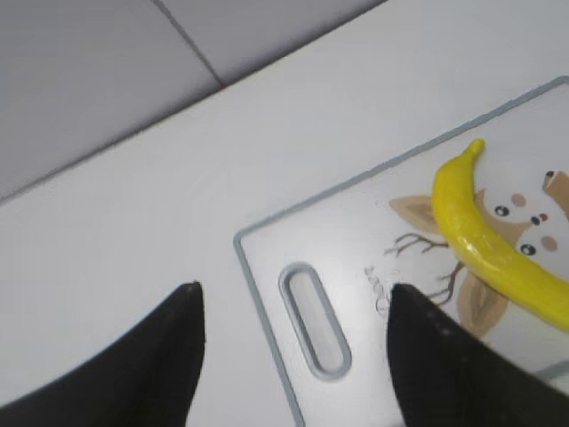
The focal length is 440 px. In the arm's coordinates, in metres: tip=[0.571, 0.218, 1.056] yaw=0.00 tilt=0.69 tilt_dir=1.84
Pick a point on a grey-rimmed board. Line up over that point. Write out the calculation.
Grey-rimmed board: at (356, 232)
Going straight down, the gripper lands at: (357, 331)
Error right in the image ≈ 0.003 m
Error up in the image ≈ 0.089 m
Image right, in the arm's axes = (cos(yaw), sin(yaw)) = (cos(0.00), sin(0.00)) = (1.000, 0.000)
Image up, in the arm's axes = (-sin(yaw), cos(yaw)) = (0.000, 1.000)
Move = error right × image right + error up × image up = 0.003 × (1.000, 0.000) + 0.089 × (0.000, 1.000) = (0.003, 0.089) m
New position = tip + move = (0.571, 0.218) + (0.003, 0.089) = (0.574, 0.307) m
Length of the move = √(0.003² + 0.089²) = 0.089 m
Lined up to begin with (within 0.02 m)? 0.089 ≥ 0.02, so no
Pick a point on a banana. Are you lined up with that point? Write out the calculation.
Banana: at (484, 239)
Going straight down, the gripper lands at: (357, 331)
Error right in the image ≈ 0.106 m
Error up in the image ≈ 0.071 m
Image right, in the arm's axes = (cos(yaw), sin(yaw)) = (cos(0.00), sin(0.00)) = (1.000, 0.000)
Image up, in the arm's axes = (-sin(yaw), cos(yaw)) = (0.000, 1.000)
Move = error right × image right + error up × image up = 0.106 × (1.000, 0.000) + 0.071 × (0.000, 1.000) = (0.106, 0.071) m
New position = tip + move = (0.571, 0.218) + (0.106, 0.071) = (0.677, 0.289) m
Length of the move = √(0.106² + 0.071²) = 0.128 m
Lined up (within 0.02 m)? 0.128 ≥ 0.02, so no
